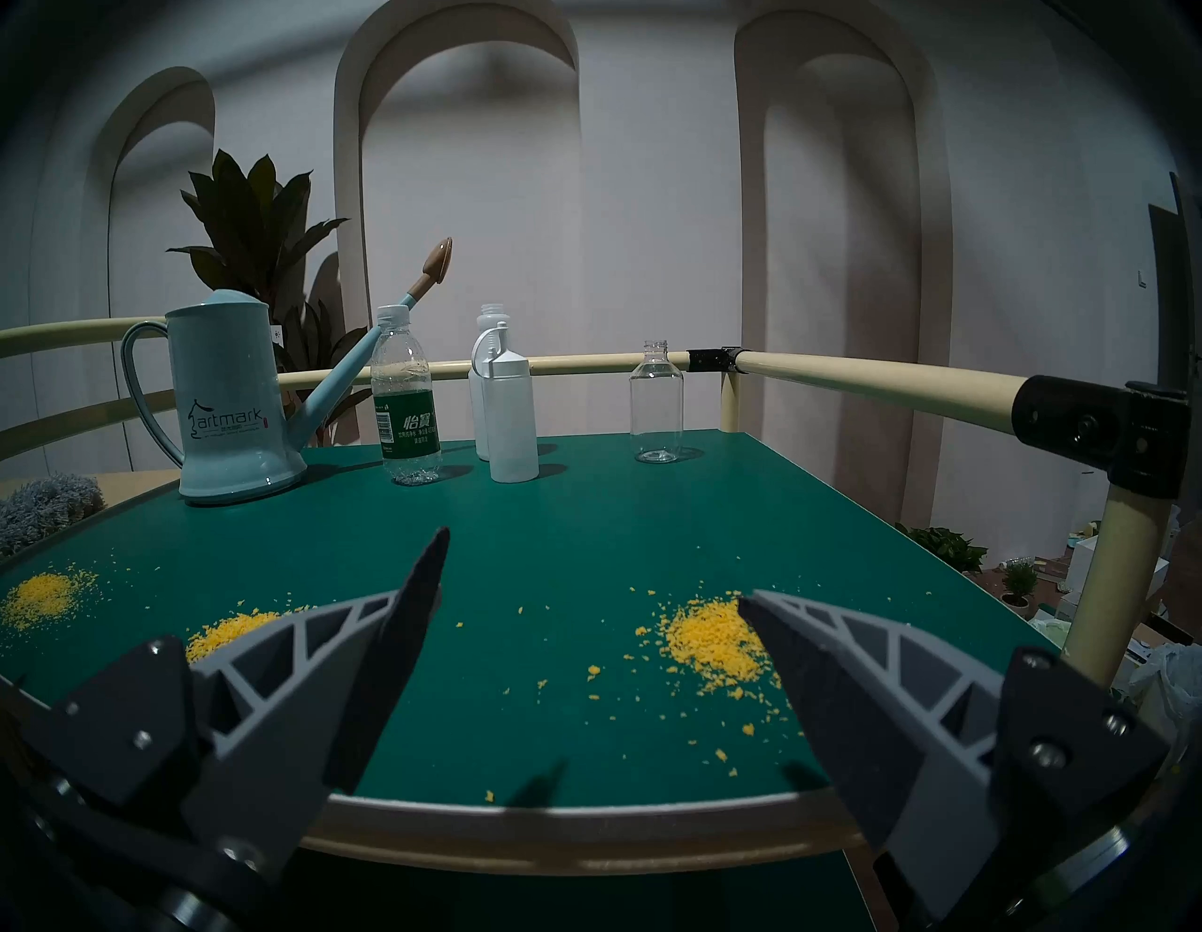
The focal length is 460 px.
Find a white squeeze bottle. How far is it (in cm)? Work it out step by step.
Position in the image: (503, 370)
Edges: (483, 406), (532, 398)
Size in pixels = √((532 − 483)² + (406 − 398)²) = 50 px
Real size ≈ 5.0 cm
Depth = focal length × real size ÷ size in pixels = 460 × 5.0 ÷ 50 = 46.0 cm
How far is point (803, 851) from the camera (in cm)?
13.1
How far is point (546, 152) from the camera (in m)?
1.483
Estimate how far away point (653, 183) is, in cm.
135.6
